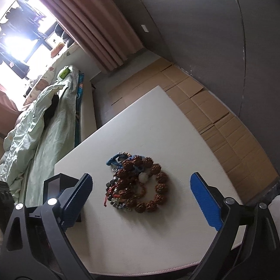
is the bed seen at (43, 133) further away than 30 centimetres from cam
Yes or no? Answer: Yes
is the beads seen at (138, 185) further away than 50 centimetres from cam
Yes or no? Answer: No
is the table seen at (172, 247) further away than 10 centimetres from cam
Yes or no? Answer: Yes
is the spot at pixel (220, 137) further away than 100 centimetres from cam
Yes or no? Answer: No
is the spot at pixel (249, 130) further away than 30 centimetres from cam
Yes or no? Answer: Yes
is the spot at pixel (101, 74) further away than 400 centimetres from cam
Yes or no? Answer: No
